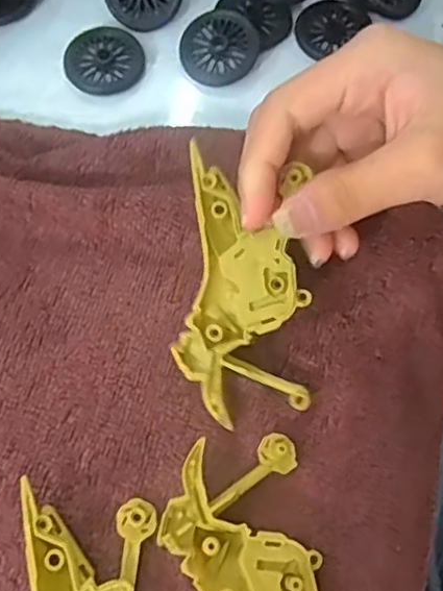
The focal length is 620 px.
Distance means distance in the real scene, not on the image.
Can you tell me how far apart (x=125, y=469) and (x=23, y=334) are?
69 mm

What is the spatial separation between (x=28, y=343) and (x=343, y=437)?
129 millimetres

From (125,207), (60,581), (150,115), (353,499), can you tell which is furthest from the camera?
(150,115)

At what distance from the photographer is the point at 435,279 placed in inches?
10.38

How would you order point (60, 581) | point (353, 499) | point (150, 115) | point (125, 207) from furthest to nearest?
point (150, 115), point (125, 207), point (353, 499), point (60, 581)

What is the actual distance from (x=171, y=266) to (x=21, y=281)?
6.3cm

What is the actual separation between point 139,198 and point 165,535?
0.13m

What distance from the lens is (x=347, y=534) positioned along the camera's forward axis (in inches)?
9.03

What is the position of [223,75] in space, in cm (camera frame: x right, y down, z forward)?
(0.1, -10.6, 30.0)

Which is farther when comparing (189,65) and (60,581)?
(189,65)

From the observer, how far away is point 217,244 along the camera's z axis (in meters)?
0.25

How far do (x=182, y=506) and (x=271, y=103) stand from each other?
148 mm

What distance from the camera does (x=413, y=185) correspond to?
0.710 feet

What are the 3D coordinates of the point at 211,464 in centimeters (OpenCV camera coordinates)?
(-0.4, 6.4, 23.8)

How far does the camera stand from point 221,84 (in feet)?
0.98

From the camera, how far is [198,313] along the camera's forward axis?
0.24m

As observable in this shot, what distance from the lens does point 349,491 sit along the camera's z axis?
9.21 inches

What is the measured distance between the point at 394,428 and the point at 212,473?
7.3 cm

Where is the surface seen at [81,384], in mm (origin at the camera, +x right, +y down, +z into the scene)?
(-55, 35, 245)

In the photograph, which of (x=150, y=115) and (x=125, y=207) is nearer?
(x=125, y=207)

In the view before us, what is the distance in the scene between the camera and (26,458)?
9.19 inches

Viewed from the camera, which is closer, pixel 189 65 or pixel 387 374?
pixel 387 374

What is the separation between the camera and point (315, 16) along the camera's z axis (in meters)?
0.32
